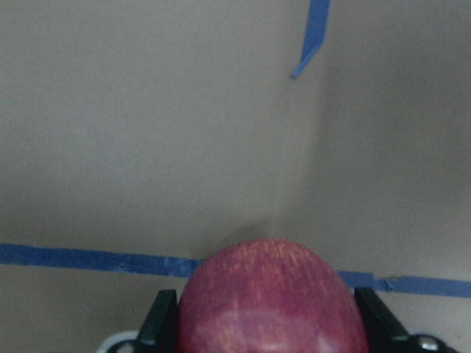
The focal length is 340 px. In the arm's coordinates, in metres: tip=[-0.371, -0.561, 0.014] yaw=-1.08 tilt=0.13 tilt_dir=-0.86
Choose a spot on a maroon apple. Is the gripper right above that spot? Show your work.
Maroon apple: at (263, 296)
Going straight down, the gripper lands at: (257, 286)
Error right in the picture ~ -0.007 m
Error up in the picture ~ 0.021 m (measured parallel to the ground, though from here the point appears below the landing spot)
Picture right, in the arm's axes = (cos(yaw), sin(yaw)) = (cos(-1.08), sin(-1.08)) = (0.471, -0.882)
Picture up, in the arm's axes = (-sin(yaw), cos(yaw)) = (0.882, 0.471)
Move = error right * picture right + error up * picture up = -0.007 * (0.471, -0.882) + 0.021 * (0.882, 0.471) = (0.015, 0.016) m
Target = tip + move = (-0.371, -0.561) + (0.015, 0.016) = (-0.356, -0.545) m
Distance to move = sqrt(0.015**2 + 0.016**2) = 0.022 m
Lined up (within 0.02 m)? 0.022 >= 0.02, so no
